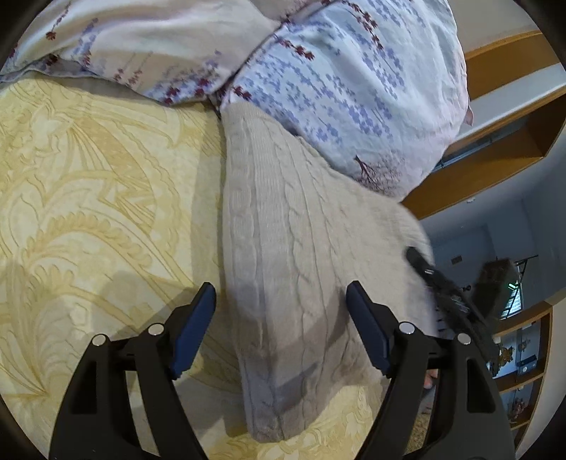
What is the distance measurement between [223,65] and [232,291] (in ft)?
0.58

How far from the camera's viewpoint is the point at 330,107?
0.18m

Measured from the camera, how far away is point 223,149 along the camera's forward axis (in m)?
0.17

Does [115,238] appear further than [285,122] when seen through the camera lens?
No

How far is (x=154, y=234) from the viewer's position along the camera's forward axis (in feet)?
0.36

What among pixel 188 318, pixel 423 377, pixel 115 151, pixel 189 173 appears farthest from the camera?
pixel 189 173

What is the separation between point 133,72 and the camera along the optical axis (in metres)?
0.10

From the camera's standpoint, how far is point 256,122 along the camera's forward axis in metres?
0.15

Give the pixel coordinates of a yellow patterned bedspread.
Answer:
[88, 195]

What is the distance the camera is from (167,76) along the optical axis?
4.74 inches

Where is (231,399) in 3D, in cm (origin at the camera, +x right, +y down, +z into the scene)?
(-3.1, 10.4, 10.2)

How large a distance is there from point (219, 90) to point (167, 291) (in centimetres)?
18.4

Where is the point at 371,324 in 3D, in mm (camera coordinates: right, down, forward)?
(39, 41, 84)

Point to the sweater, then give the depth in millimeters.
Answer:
(290, 230), 122 millimeters

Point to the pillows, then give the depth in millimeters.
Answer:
(354, 88), 172 millimeters

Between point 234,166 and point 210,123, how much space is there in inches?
2.88

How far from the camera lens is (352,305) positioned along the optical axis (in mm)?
109

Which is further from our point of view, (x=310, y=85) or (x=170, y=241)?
(x=310, y=85)

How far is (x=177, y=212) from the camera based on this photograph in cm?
12.5

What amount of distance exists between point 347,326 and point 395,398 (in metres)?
0.08
